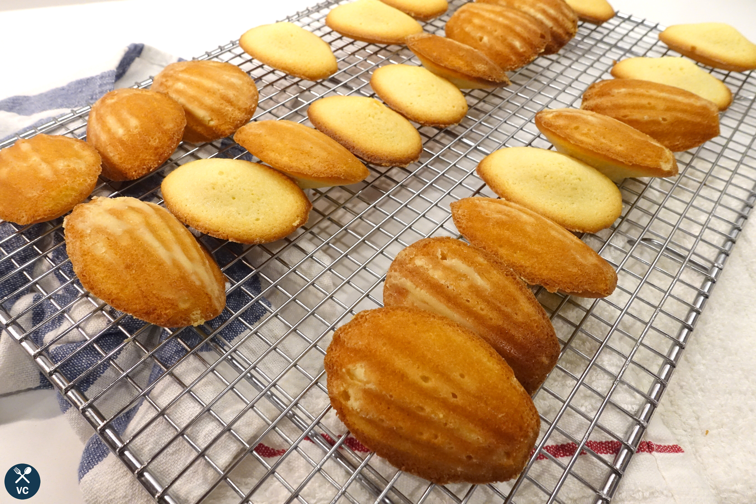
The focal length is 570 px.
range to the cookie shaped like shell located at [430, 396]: 17 cm
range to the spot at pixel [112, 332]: 21 cm
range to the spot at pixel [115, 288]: 20 cm
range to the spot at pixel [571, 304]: 24 cm
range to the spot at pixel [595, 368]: 22 cm
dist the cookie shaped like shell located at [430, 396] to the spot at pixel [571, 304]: 9 cm
